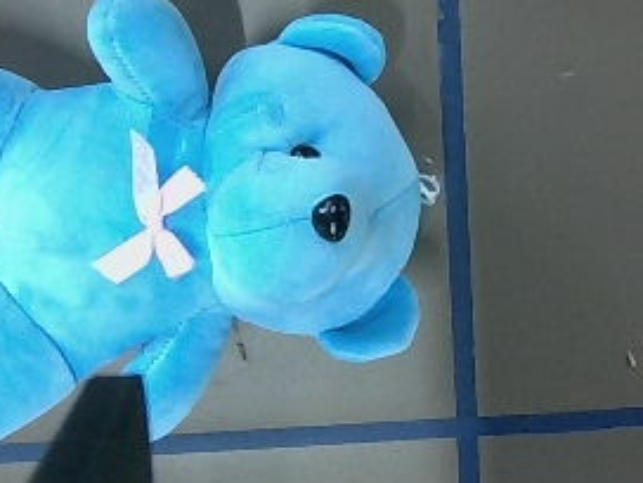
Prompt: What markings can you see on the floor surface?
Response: Dark blue lines cross each other on the grey surface.

Prompt: How much distance separates the camera from the teddy at (183, 214), in centimeters?
Response: Looks like 43 cm.

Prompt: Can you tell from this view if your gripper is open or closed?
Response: No, only one dark piece shows at the bottom edge, so I can't tell whether it is open or closed.

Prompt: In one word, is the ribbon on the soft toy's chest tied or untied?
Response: Tied

Prompt: what depth is the surface at (351, 408) at
I need it in centimeters.
Response: The camera is 51 cm from the surface at (351, 408).

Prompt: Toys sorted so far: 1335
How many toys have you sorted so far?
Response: 1335 toys

